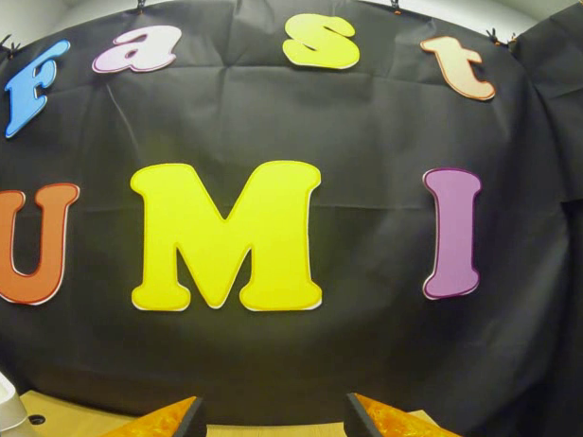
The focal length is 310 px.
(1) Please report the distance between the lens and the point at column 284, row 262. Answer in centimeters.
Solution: Its depth is about 57.3 cm.
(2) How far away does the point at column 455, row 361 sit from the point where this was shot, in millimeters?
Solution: Close to 600 mm.
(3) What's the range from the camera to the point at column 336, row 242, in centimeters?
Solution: The depth is 59.8 cm.
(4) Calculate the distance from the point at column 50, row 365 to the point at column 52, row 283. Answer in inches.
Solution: ~9.0 in
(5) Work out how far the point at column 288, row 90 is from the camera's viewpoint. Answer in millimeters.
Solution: 673 mm, roughly.
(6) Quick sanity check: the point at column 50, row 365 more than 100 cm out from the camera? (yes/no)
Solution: no
